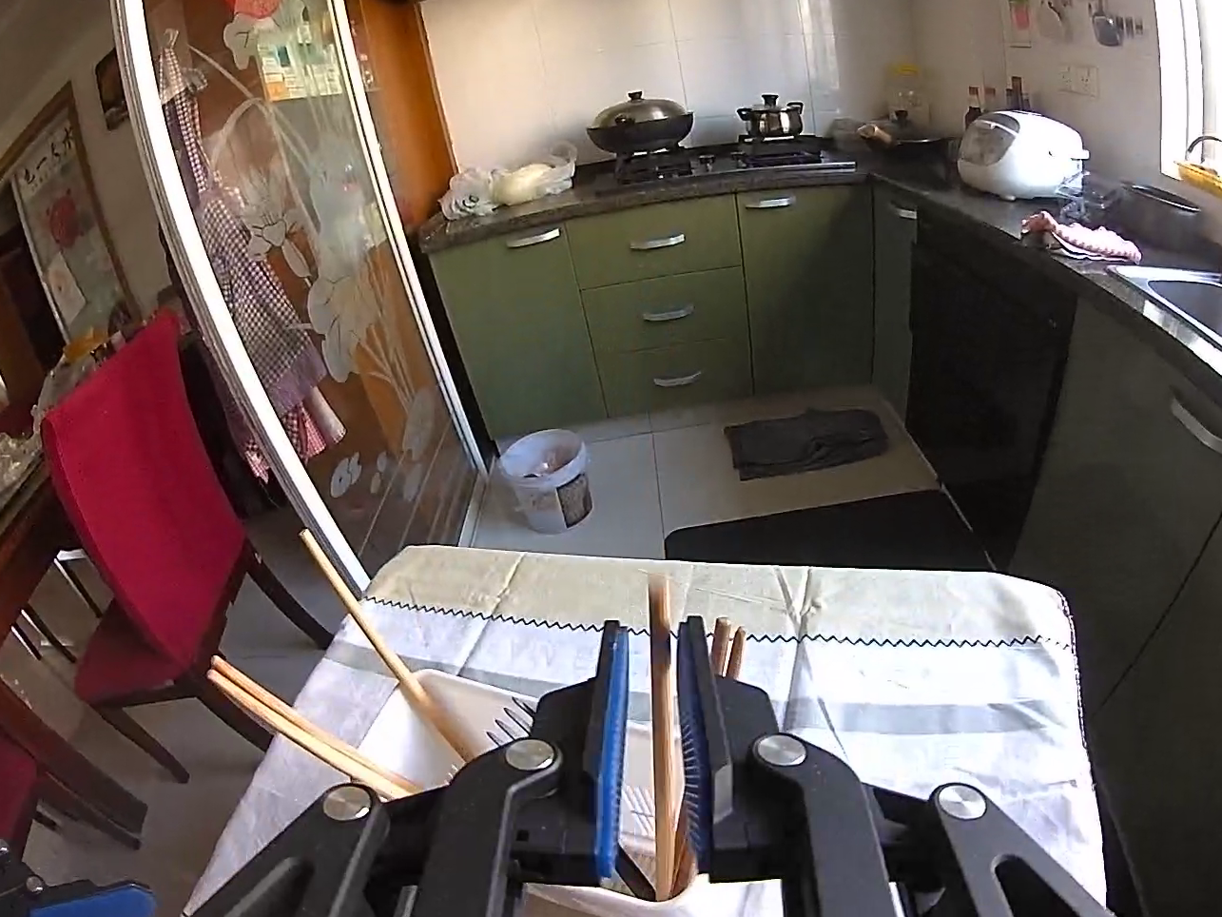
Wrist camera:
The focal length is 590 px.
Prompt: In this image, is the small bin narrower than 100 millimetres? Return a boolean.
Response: false

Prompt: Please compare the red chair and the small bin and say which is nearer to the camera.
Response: the red chair

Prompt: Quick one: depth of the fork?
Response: 216 millimetres

